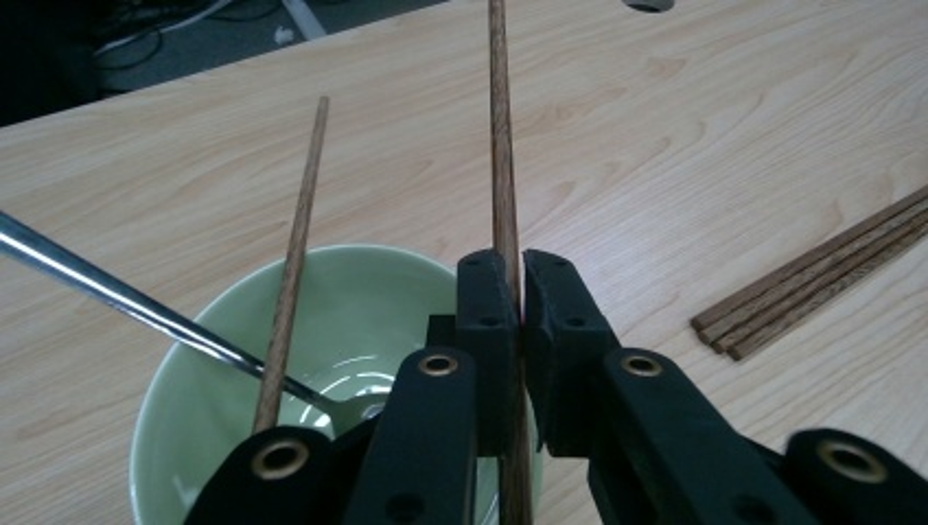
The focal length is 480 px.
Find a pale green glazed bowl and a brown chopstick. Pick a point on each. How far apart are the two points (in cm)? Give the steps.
Pale green glazed bowl: at (375, 289), depth ≈ 19.2 cm
Brown chopstick: at (756, 316), depth ≈ 24.1 cm
Difference in the image plane ≈ 18.6 cm
Depth difference = 24.1 - 19.2 = 4.9 cm
Distance = √(difference in the image plane² + depth difference²) = √(18.6² + 4.9²) = 19.2 cm
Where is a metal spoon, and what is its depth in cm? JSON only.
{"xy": [27, 246], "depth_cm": 13.8}
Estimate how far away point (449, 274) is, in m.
0.175
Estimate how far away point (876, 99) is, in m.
0.351
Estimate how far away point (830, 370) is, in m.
0.229
